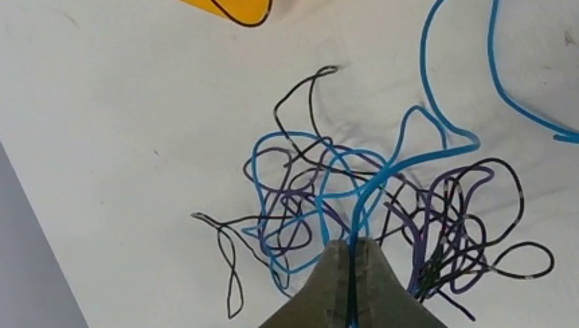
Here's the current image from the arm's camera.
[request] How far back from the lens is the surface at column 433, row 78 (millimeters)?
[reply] 249
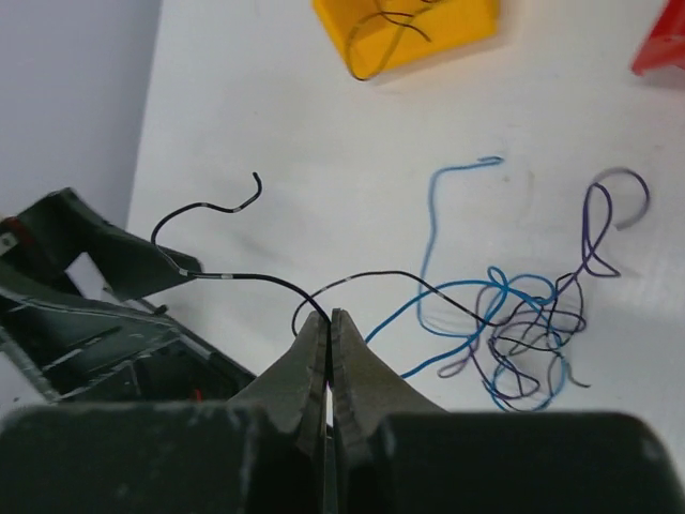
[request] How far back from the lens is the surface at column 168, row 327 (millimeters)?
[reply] 286
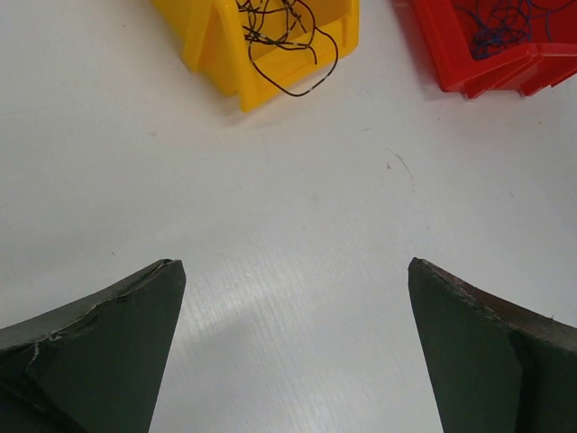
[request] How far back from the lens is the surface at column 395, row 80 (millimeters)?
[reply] 348
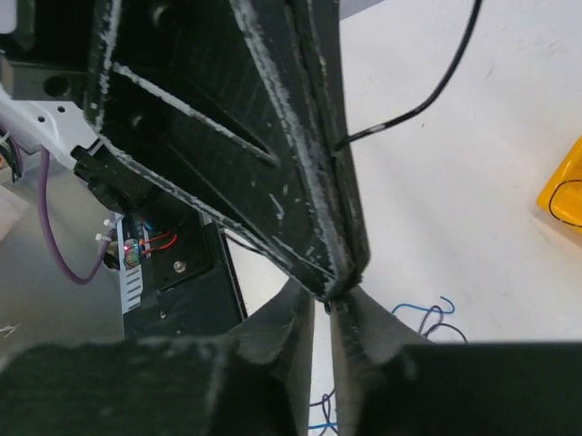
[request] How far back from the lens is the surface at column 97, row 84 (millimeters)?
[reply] 110
